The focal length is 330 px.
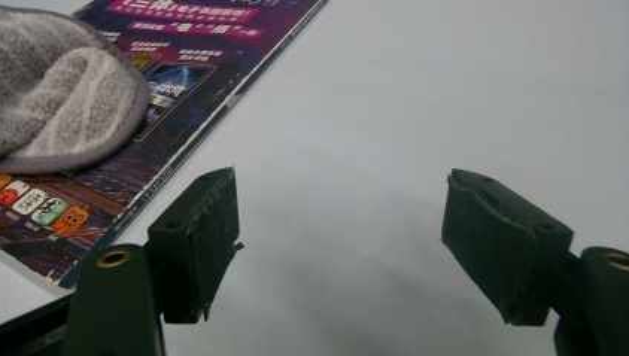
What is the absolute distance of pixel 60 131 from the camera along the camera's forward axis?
16.1 centimetres

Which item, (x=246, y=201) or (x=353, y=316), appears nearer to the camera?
(x=353, y=316)

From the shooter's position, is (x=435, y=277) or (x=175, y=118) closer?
(x=435, y=277)

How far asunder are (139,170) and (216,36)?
4.78 inches

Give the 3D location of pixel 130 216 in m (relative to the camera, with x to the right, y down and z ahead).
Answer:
(-0.082, 0.017, 0.144)

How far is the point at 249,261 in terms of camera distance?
0.422ft

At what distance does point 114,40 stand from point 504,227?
277mm

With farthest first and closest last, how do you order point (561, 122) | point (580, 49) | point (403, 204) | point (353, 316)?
point (580, 49) → point (561, 122) → point (403, 204) → point (353, 316)

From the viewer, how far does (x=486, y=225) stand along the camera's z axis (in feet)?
0.256

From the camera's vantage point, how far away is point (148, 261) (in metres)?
0.067

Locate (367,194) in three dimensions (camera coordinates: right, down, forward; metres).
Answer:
(0.023, 0.007, 0.143)

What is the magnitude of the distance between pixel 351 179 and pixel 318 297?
5.6 cm

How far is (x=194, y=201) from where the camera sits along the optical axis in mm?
78

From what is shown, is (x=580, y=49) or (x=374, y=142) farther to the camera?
(x=580, y=49)

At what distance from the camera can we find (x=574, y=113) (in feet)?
0.536

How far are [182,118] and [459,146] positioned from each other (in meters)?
0.145

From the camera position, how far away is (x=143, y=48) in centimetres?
22.8

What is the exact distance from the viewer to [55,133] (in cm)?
16.1

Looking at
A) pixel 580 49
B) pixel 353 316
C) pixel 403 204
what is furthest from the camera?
pixel 580 49

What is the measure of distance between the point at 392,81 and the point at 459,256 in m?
0.128

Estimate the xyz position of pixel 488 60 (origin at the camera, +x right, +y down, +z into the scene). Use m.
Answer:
(0.106, -0.072, 0.196)

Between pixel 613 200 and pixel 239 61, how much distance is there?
0.203m

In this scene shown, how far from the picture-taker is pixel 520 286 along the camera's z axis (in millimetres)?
68
